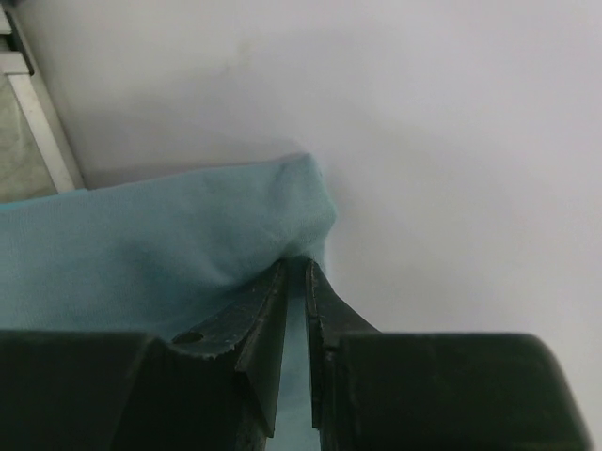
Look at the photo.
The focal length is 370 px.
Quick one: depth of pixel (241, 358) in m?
about 0.065 meters
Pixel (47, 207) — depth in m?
about 0.113 meters
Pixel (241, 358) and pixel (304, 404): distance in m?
about 0.093 meters
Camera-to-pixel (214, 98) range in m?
about 0.150 meters
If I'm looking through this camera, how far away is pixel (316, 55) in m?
about 0.130 meters
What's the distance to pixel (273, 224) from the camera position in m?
about 0.132 meters
